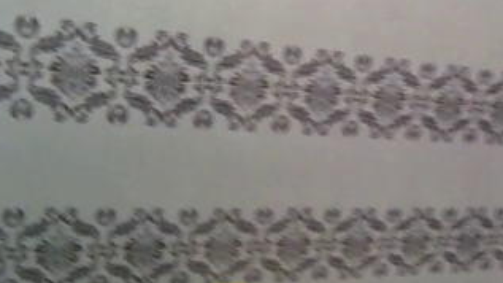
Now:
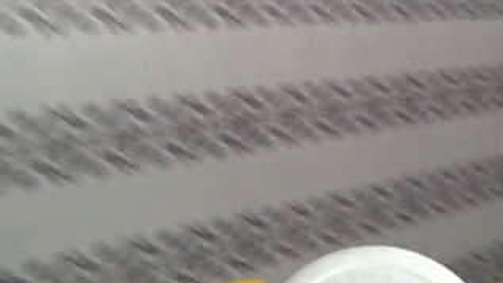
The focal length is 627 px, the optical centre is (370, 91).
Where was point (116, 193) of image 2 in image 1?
[361, 156]
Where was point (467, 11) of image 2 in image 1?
out of view
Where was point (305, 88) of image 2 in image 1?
out of view
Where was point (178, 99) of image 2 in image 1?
[450, 69]
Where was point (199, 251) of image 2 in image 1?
[420, 236]
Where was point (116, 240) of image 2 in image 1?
[347, 206]
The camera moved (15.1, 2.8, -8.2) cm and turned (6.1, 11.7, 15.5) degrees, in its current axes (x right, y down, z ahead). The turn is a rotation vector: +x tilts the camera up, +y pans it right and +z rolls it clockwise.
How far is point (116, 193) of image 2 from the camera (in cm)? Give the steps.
Match in image 1: (361, 156)
Lens distortion: small
Corrected for the turn = (361, 156) rotated by (-6.1, -11.7, -15.5) degrees = (259, 244)
Parallax in x = 259 - 116 = 143 px
Pixels from centre = 259 - 370 = -111 px
Depth = (focal length * move right - pixels from centre * move ahead) / parallax = (627 * 15.1 - (-111) * (-8.2)) / 143 = (9467.7 - 910.2) / 143 = 8557.5 / 143 = 59.8 cm
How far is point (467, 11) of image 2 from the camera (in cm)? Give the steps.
Match in image 1: out of view, so can't triangulate
Estimated depth: about 85.7 cm
